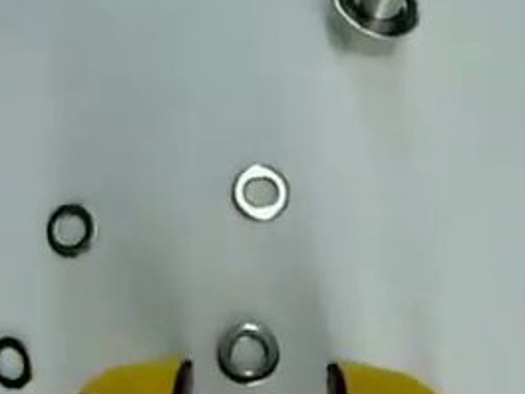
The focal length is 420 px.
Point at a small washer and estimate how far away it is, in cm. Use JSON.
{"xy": [259, 174], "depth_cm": 14.2}
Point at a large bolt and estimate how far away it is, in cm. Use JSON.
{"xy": [374, 2], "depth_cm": 13.8}
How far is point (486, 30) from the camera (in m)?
0.165
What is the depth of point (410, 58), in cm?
15.8
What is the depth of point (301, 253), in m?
0.133
